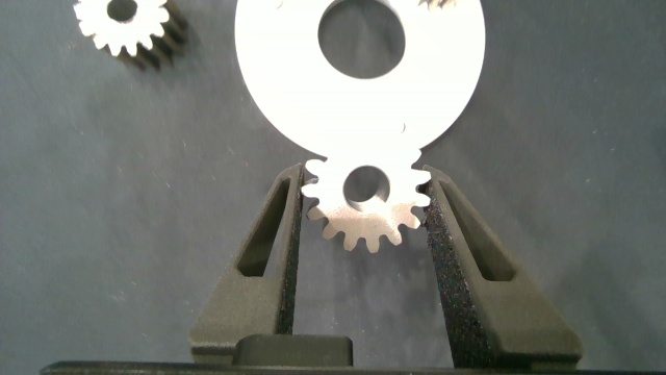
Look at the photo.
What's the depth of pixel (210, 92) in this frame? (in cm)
18.6

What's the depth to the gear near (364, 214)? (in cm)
10.9

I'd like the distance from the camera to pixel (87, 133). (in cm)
18.1

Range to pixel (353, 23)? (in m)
0.192

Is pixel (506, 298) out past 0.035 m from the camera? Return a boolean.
True

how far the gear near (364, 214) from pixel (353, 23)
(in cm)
13.2

